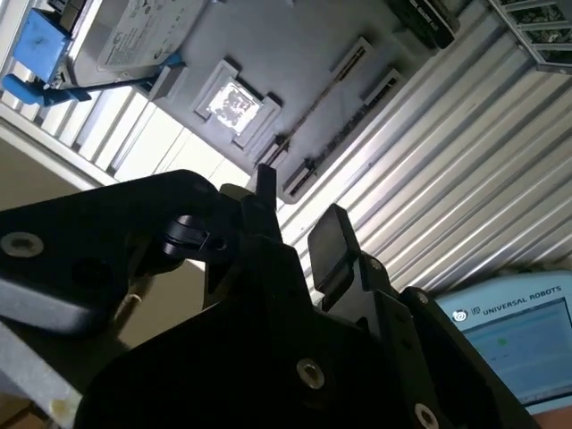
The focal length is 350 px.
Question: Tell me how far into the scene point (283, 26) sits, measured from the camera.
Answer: ~0.290 meters

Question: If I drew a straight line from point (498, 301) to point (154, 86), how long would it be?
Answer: ~0.399 meters

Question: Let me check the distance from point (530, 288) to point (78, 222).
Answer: ~0.429 meters

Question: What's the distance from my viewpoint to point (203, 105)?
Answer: ~0.314 meters

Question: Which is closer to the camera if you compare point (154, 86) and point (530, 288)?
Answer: point (154, 86)

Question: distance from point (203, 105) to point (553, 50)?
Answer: ~0.284 meters

